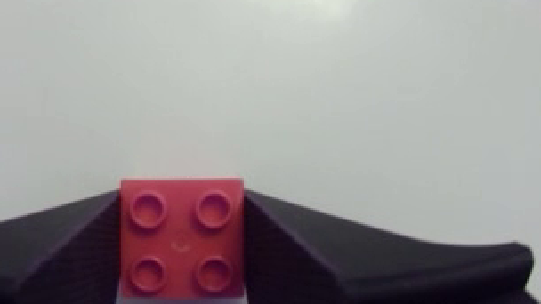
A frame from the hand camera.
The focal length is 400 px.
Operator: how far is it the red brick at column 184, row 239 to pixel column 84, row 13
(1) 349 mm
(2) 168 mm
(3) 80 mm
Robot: 3
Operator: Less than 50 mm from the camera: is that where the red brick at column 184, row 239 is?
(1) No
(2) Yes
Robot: 1
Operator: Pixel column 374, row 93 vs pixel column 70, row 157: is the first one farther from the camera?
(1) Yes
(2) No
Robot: 1
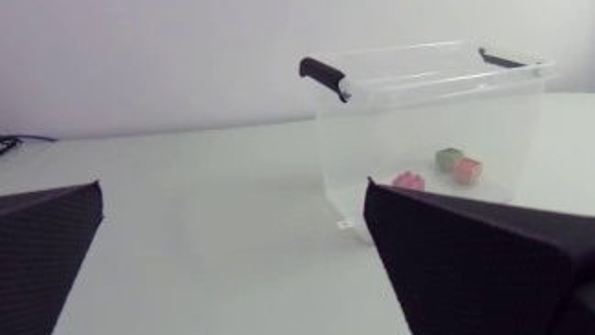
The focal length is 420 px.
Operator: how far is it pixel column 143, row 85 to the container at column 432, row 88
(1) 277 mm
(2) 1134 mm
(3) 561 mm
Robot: 3
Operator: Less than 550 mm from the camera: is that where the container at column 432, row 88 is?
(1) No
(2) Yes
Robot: 2
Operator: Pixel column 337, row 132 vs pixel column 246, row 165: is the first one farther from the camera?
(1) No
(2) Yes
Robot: 1
